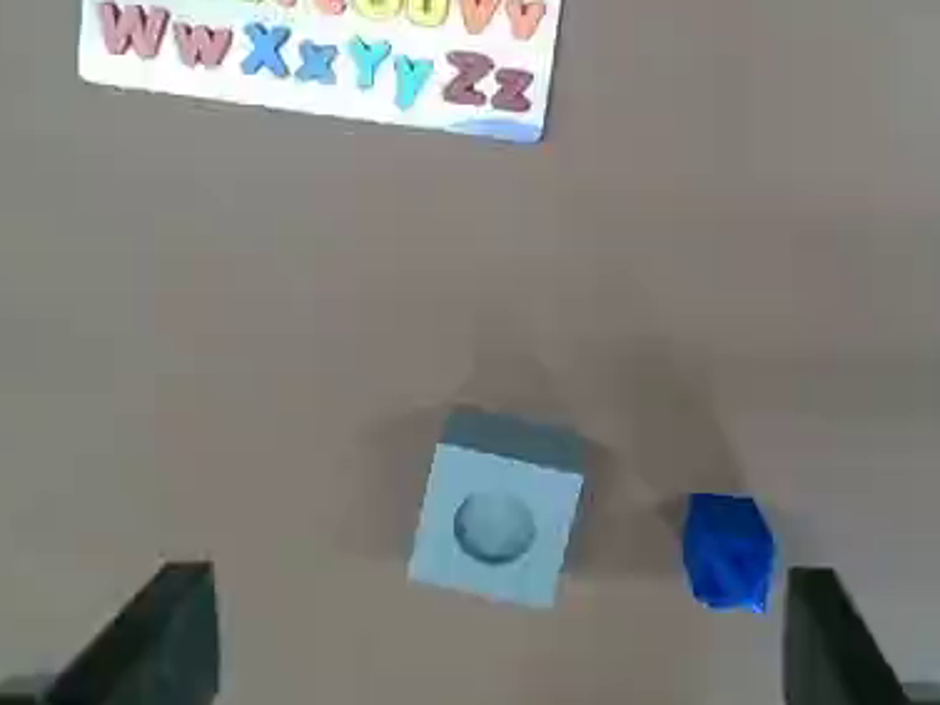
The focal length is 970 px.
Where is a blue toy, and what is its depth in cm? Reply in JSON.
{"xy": [726, 549], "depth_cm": 58.8}
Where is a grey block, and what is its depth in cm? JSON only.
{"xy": [497, 519], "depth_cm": 59.6}
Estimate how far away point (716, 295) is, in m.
0.638
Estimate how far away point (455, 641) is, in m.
0.678
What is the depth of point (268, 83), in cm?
61.8
